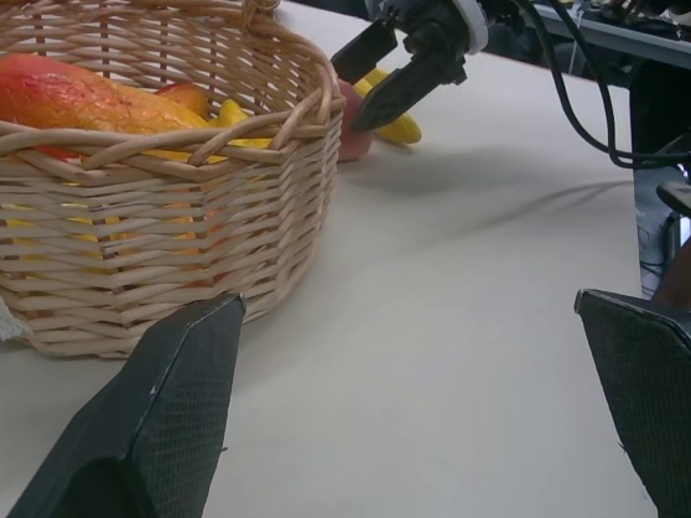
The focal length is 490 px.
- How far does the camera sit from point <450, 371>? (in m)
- Around 0.227 m
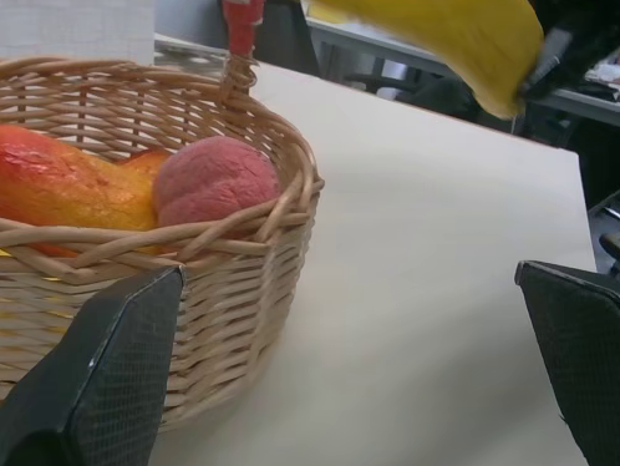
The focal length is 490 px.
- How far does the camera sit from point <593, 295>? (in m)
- Around 0.077 m
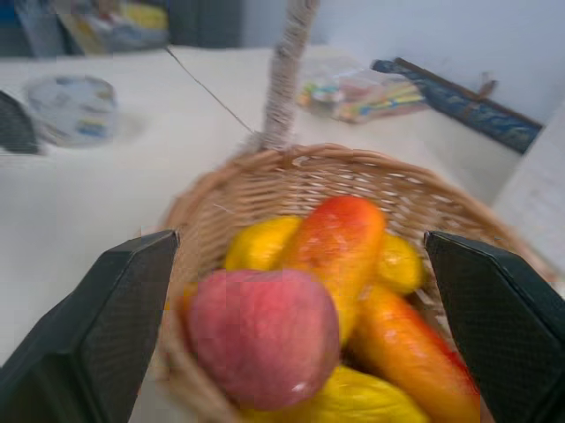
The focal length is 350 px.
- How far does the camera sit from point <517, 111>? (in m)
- Around 0.560 m
